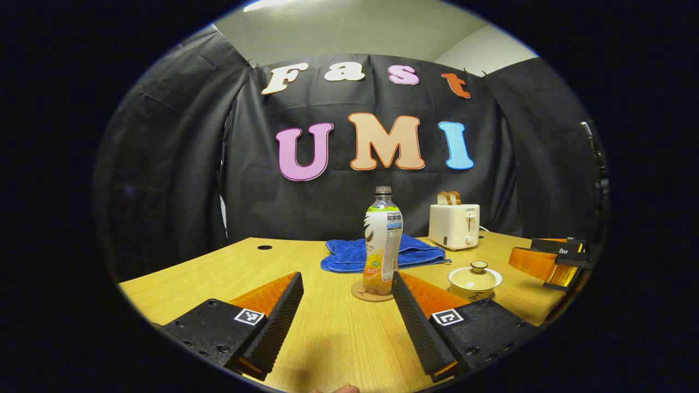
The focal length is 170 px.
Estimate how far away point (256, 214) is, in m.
0.714
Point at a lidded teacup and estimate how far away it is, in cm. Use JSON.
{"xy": [474, 278], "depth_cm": 19.8}
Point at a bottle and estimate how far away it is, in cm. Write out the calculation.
Location: (383, 240)
Opposite edges: (365, 241), (400, 247)
Size in pixels = √((400 − 365)² + (247 − 241)²) = 36 px
Actual size ≈ 5.5 cm
Depth = focal length × actual size / size in pixels = 170 × 5.5 / 36 = 26.0 cm
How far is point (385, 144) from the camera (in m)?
0.728
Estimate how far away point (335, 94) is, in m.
0.728
